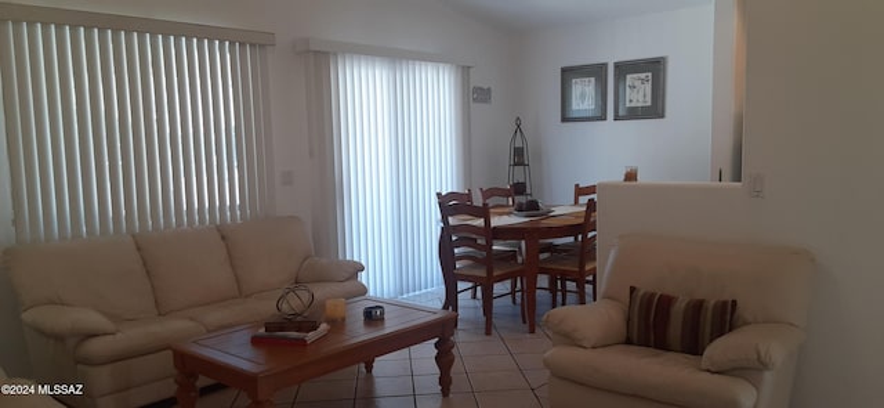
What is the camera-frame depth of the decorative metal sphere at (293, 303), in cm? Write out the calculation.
Opposite edges: (276, 300), (315, 300)
Physical span across the line of sight ≈ 21.8 cm
Span in the image = 315 - 276 = 39 px
Focal length ≈ 660 px
Distance = focal length * physical span / span in the image = 660 * 21.8 / 39 = 368.9 cm
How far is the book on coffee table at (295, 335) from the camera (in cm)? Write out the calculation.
Opposite edges: (251, 338), (328, 332)
Physical span across the line of sight ≈ 33.2 cm
Span in the image = sqrt((328 - 251)^2 + (338 - 332)^2) = 77 px
Distance = focal length * physical span / span in the image = 660 * 33.2 / 77 = 284.6 cm
